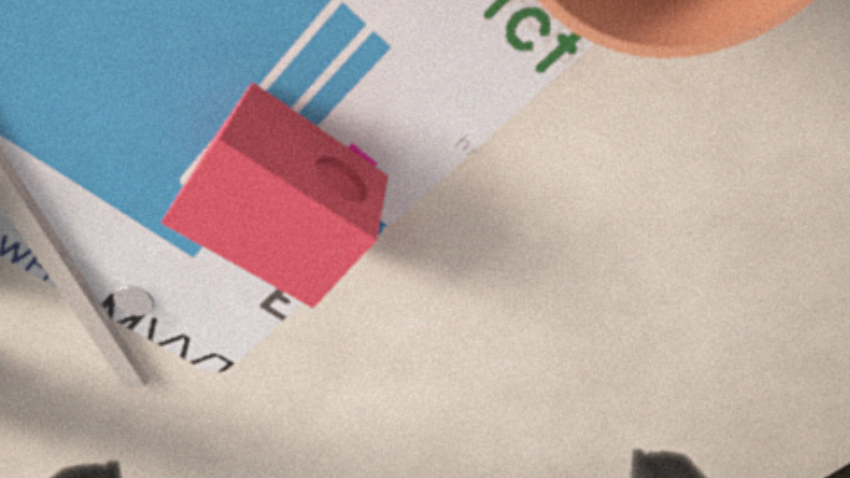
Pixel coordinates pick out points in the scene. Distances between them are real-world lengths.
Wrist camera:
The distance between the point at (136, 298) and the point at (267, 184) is 14.8cm.
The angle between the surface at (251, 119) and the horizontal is 90°.
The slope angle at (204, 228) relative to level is 0°.
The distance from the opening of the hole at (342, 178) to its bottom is 0.5cm.
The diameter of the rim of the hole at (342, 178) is 2.6cm.
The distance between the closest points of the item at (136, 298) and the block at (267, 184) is 8.9cm.
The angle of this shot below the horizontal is 54°.
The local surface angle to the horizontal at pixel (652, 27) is 90°.
